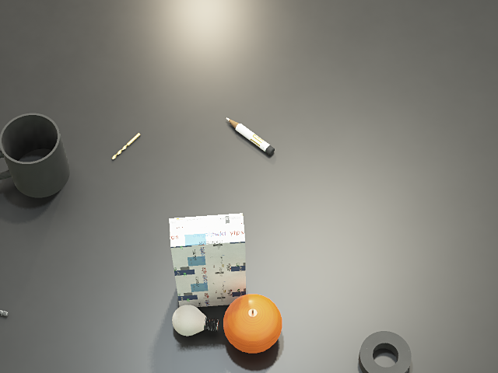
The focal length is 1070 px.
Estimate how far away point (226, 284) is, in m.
1.316
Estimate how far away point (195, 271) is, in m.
1.278
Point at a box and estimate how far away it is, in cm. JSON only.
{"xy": [208, 259], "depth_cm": 125.2}
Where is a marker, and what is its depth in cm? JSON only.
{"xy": [252, 137], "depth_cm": 148.6}
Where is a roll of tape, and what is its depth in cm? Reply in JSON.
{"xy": [388, 343], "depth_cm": 132.7}
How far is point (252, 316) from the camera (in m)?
1.292
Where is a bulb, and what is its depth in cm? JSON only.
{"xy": [192, 321], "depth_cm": 132.3}
